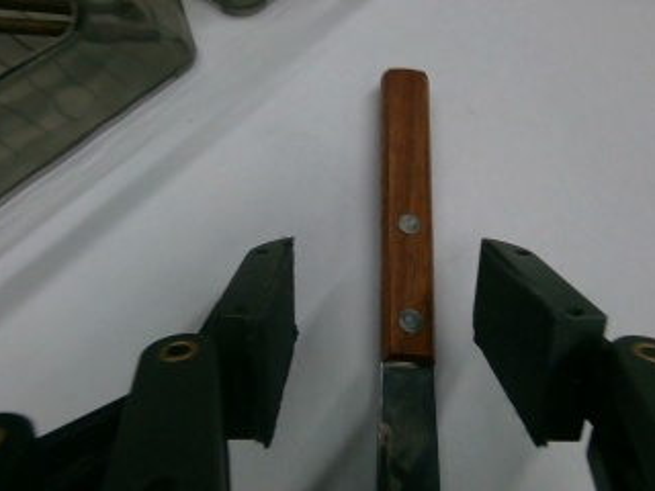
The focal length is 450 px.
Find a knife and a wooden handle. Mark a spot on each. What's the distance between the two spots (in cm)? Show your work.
Knife: pixel (406, 424), depth ≈ 10.1 cm
Wooden handle: pixel (406, 215), depth ≈ 12.4 cm
Difference across the image ≈ 4.9 cm
Depth difference = 12.4 - 10.1 = 2.3 cm
Distance = sqrt(difference across the image^2 + depth difference^2) = sqrt(4.9^2 + 2.3^2) = 5.4 cm
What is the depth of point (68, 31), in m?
0.12
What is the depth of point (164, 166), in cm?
14.3
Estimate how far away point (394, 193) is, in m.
0.13
